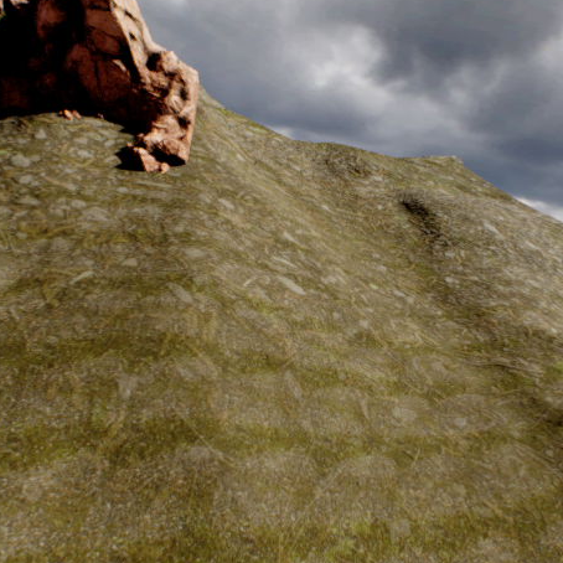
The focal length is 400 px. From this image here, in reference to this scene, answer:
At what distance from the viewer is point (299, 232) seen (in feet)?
82.3

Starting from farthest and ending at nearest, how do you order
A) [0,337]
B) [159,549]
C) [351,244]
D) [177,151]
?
[351,244]
[177,151]
[0,337]
[159,549]

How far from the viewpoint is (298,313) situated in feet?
61.0

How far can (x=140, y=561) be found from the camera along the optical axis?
971 centimetres

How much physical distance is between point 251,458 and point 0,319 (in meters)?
9.72

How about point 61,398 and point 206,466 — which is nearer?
point 206,466

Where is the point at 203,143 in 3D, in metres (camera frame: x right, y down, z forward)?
(-5.17, -9.54, 28.40)

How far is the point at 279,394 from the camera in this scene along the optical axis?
47.4 ft

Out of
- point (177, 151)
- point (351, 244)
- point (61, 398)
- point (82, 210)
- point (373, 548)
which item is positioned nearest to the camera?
point (373, 548)

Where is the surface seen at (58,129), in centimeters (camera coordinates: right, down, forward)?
(-1247, -862, 2434)

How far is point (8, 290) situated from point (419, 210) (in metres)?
32.4

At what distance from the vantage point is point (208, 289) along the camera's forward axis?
17.0 m

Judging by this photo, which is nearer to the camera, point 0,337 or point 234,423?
point 234,423

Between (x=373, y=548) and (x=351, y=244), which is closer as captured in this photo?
(x=373, y=548)

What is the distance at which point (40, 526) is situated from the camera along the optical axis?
996cm

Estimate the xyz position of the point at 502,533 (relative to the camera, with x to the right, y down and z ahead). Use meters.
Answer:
(7.07, 8.04, 11.77)

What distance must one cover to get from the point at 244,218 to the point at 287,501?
15.3 meters

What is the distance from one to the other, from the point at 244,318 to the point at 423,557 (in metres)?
10.3

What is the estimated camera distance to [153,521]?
34.1 ft

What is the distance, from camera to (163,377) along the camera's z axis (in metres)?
13.3

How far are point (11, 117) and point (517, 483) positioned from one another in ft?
99.7

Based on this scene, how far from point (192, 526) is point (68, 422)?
4638 mm

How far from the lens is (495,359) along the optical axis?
2003cm
